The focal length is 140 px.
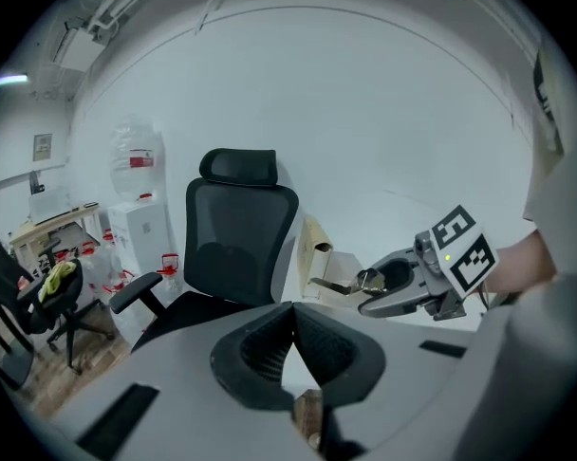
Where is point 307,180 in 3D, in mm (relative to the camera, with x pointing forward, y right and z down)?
(674, 90, -245)

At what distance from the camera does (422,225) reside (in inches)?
25.09

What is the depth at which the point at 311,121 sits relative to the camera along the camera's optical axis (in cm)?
57.8

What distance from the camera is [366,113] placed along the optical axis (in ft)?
1.72

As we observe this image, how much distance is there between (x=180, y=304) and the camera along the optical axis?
57.8cm

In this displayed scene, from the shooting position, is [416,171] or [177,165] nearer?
[416,171]

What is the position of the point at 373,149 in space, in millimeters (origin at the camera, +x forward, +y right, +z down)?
(582, 415, -399)

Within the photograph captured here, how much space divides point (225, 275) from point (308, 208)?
533 mm

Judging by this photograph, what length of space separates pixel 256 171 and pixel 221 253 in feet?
1.33

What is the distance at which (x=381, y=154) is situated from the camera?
582 mm

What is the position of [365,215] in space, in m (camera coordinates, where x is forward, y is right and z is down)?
(0.683, 0.400, -0.076)

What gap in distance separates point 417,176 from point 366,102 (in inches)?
18.40

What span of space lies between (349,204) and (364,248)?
255mm

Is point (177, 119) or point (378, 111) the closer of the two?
point (378, 111)

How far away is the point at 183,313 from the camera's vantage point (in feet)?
1.75

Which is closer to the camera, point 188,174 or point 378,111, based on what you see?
point 378,111

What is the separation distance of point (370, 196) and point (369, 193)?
0.79 inches

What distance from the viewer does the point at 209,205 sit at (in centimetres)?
62.2

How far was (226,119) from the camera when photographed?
0.61 meters

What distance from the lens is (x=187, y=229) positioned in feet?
2.07

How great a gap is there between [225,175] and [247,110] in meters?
0.37
